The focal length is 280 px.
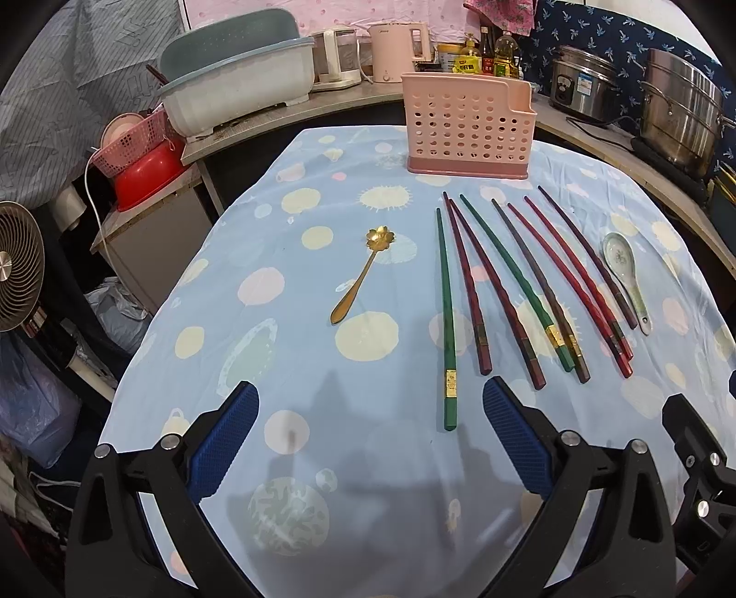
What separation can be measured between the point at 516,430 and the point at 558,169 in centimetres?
46.3

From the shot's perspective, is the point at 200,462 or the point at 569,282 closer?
the point at 200,462

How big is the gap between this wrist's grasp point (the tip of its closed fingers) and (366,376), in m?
0.058

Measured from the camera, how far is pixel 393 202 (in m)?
0.325

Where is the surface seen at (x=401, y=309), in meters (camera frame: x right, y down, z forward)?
(0.026, 0.008, 0.223)

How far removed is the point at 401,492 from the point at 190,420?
0.509ft

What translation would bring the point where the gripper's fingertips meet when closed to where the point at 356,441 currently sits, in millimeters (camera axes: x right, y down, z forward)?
(-7, 52, 26)

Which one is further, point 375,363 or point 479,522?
point 375,363

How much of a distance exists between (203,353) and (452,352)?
0.197 meters

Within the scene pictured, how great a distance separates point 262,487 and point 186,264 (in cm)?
70.8

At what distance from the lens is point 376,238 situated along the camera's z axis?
27.8 cm

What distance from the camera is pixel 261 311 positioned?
23.2 cm

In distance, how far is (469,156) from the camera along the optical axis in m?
0.342

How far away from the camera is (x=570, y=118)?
57.7cm

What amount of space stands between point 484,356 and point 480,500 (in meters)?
0.098

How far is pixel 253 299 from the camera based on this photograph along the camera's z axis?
0.792ft

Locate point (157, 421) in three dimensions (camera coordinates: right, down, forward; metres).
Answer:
(-0.167, 0.097, 0.163)

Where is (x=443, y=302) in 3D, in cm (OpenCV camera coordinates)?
(6.0, 0.3, 22.2)

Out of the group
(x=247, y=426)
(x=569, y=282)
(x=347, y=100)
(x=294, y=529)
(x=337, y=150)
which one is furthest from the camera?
(x=347, y=100)

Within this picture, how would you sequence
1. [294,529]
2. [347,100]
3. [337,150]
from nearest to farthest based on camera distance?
[294,529], [337,150], [347,100]

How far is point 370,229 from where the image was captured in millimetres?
296

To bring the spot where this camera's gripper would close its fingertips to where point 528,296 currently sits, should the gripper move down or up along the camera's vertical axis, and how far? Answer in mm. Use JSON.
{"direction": "up", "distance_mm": 37}

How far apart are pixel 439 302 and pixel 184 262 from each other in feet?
2.325

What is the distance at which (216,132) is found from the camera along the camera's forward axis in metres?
0.536

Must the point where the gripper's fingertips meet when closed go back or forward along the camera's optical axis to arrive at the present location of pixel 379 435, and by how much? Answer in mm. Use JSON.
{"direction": "forward", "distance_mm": 28}

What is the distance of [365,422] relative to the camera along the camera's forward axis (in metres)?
0.164

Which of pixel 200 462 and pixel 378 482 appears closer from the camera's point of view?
pixel 200 462
